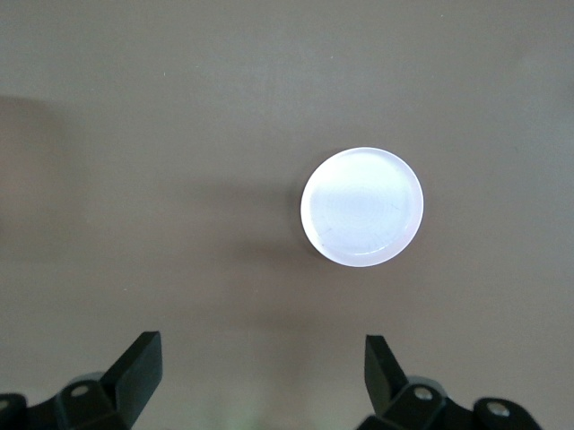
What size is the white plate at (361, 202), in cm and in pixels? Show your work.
True size ≈ 18.6 cm
Opposite edges: (300, 207), (422, 207)
Apparent size = 422 - 300 = 122 px
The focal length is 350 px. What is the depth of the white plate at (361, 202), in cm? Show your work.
Depth = focal length · true size / apparent size = 350 · 18.6 / 122 = 53.4 cm
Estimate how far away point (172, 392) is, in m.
0.612
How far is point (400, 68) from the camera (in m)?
0.496
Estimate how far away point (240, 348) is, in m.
0.593
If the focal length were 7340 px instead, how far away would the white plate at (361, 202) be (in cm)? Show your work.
Depth = focal length · true size / apparent size = 7340 · 18.6 / 122 = 1119.0 cm
